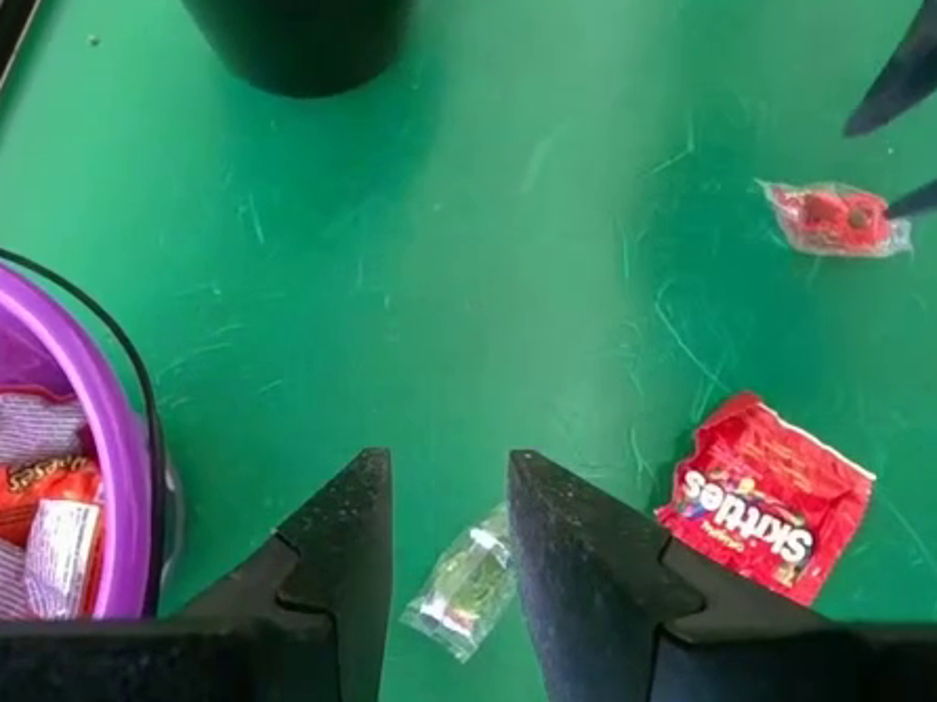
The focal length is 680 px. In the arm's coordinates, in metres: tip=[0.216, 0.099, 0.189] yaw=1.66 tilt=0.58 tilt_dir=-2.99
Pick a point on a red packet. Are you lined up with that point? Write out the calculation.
Red packet: at (769, 501)
Where the gripper would land: (435, 506)
Gap right in the image ≈ 0.141 m
Gap up in the image ≈ 0.000 m
Image right, in the arm's axes = (cos(yaw), sin(yaw)) = (cos(1.66), sin(1.66)) = (-0.089, 0.996)
Image up, in the arm's axes = (-sin(yaw), cos(yaw)) = (-0.996, -0.089)
Move = gap right × image right + gap up × image up = 0.141 × (-0.089, 0.996) + 0.000 × (-0.996, -0.089) = (-0.013, 0.140) m
Goal = tip + move = (0.216, 0.099) + (-0.013, 0.140) = (0.203, 0.239) m
Length of the move = √((-0.013)² + 0.140²) = 0.141 m
Lined up (within 0.02 m)? 0.141 ≥ 0.02, so no
